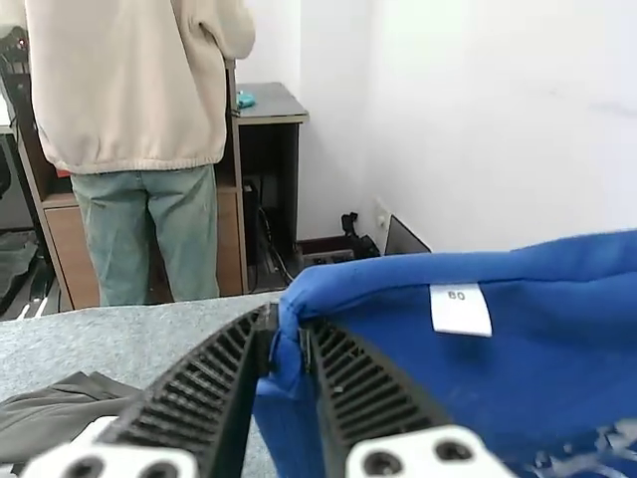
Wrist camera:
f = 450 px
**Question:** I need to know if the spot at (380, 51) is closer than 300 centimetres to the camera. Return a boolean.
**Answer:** true

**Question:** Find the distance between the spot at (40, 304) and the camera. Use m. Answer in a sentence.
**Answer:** From where the picture was taken, the spot at (40, 304) is about 1.680 metres away.

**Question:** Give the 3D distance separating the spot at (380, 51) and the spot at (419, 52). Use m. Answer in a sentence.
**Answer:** The segment joining the spot at (380, 51) and the spot at (419, 52) has a length of 0.282 metres.

